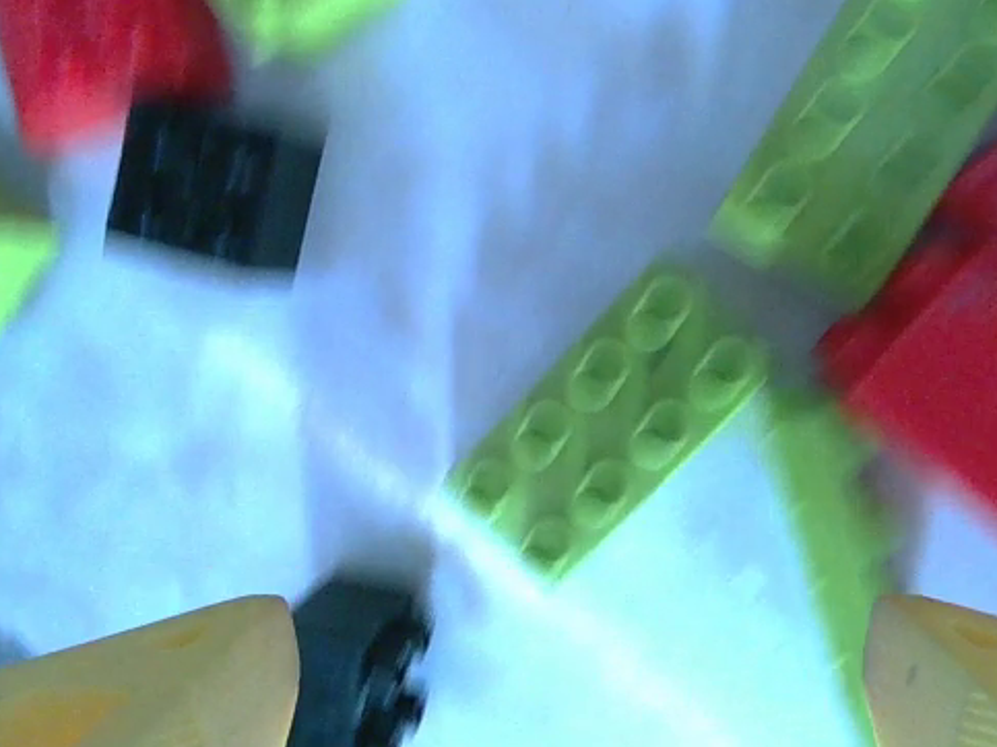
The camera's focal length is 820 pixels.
Question: If the frame were rotated by two half-turns, where would the small black plastic brick at <215, 186> sit relative to the lime brick at <954, 3>, right or left?
A. right B. left
Answer: B

Question: Does nudging the lime brick at <954, 3> on its right side, as the camera sees it, move it closer or farther, relative to the red lego at <106, 23>?
A. farther B. closer
Answer: B

Question: Which way should the red lego at <106, 23> slide to get closer to the centre of the photo, right or left?
A. right B. left
Answer: A

